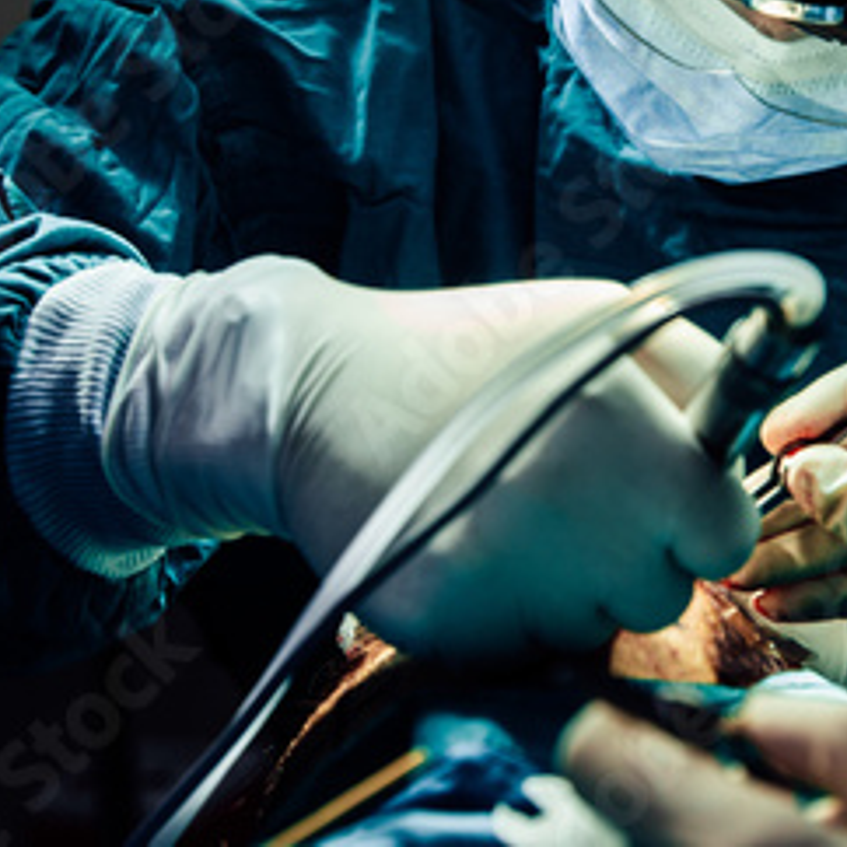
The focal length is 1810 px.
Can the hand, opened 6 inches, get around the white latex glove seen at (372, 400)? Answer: yes
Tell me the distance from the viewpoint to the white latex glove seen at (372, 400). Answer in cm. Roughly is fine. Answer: roughly 54 centimeters
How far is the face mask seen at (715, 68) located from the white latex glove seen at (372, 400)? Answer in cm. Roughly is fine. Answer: roughly 21 centimeters
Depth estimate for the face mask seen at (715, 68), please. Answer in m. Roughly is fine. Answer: roughly 0.68 meters
